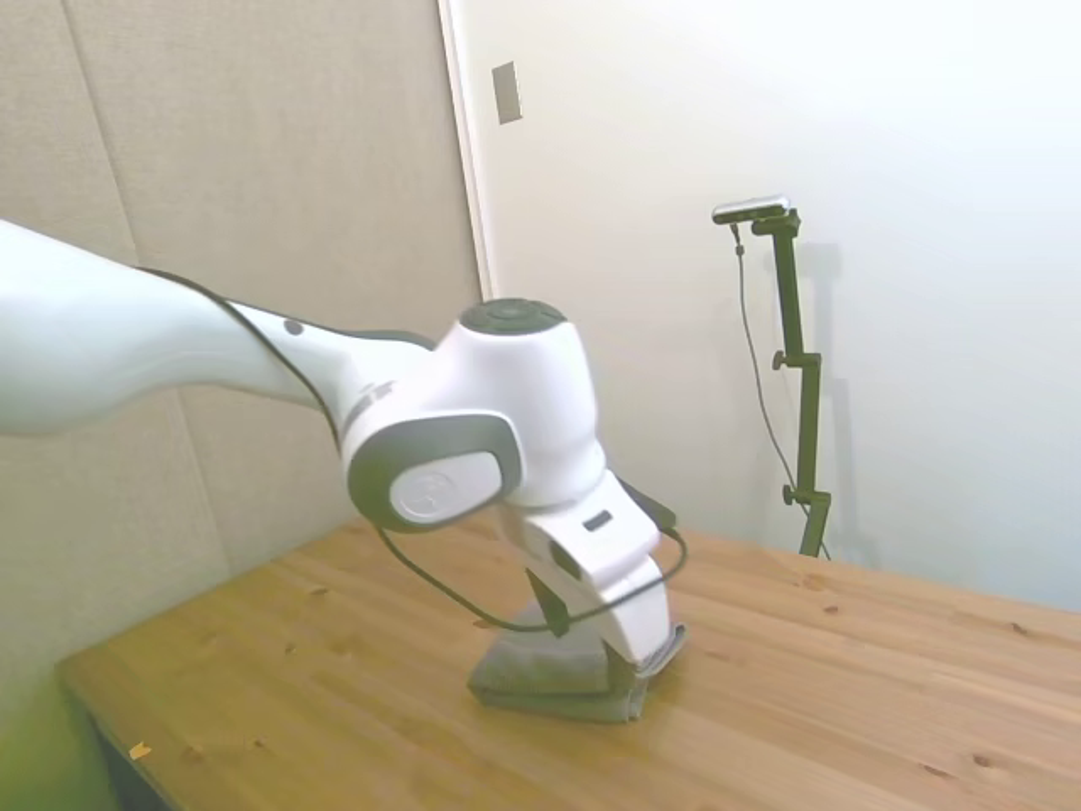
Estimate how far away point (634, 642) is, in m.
0.46
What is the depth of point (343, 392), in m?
0.48
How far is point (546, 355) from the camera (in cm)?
41.3
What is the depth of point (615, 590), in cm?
45.0
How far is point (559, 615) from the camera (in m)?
0.62
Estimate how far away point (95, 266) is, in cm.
34.6
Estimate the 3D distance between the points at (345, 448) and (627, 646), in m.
0.24
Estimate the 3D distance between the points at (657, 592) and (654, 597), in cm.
0.4
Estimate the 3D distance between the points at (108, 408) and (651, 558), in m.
0.35
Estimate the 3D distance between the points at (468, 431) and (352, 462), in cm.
7.5
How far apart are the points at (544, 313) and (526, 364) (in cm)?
3.8
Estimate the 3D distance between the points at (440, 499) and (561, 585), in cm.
16.8
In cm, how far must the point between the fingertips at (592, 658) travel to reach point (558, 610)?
5.1
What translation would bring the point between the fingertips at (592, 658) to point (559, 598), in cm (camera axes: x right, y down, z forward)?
-2.9, -5.1, 1.0
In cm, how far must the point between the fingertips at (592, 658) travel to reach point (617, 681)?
6.0
